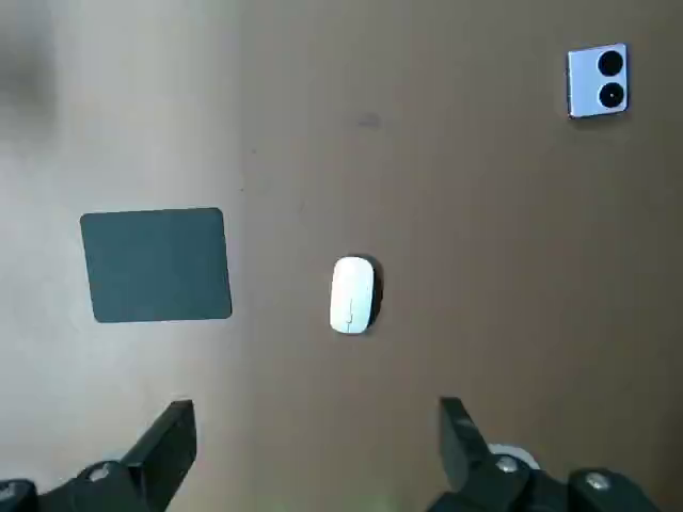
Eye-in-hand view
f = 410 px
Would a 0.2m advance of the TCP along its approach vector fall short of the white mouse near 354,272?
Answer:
yes
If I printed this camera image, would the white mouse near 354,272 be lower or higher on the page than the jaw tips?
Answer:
In the camera image, the white mouse near 354,272 appears higher than the jaw tips.
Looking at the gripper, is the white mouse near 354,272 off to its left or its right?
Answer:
Easy: right.
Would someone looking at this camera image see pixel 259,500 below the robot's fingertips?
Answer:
Yes.
